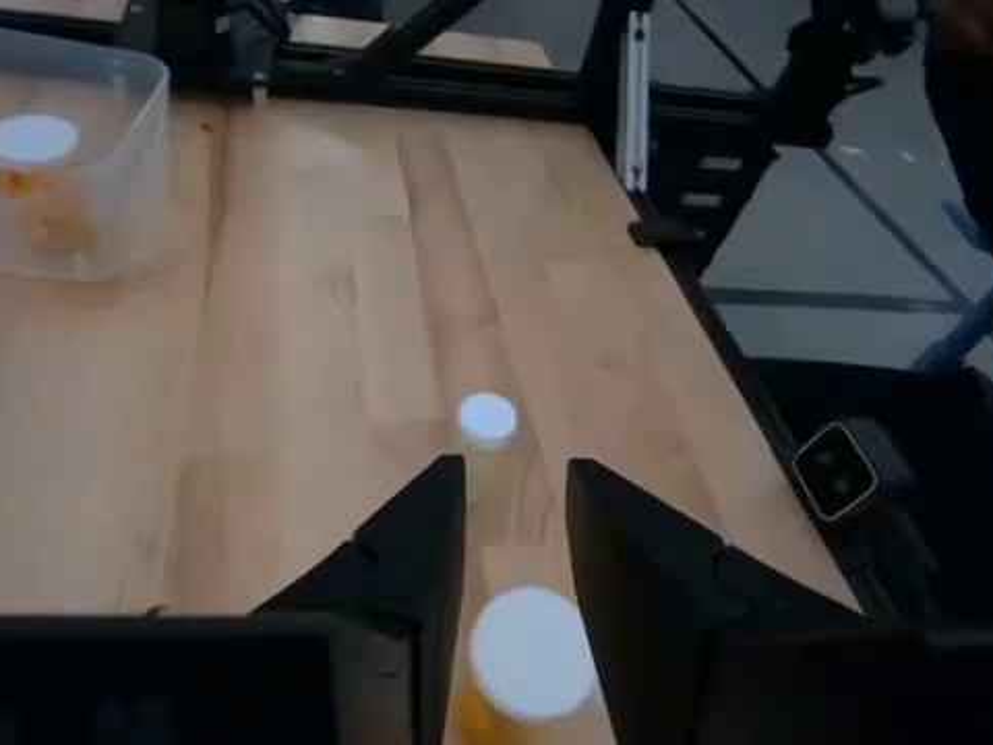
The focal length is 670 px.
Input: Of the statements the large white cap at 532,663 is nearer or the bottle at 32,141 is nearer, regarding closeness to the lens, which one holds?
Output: the large white cap is nearer
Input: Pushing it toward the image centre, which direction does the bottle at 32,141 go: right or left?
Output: right
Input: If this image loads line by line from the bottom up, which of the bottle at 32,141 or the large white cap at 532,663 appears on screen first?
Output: the large white cap
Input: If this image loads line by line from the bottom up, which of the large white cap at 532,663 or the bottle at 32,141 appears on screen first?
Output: the large white cap
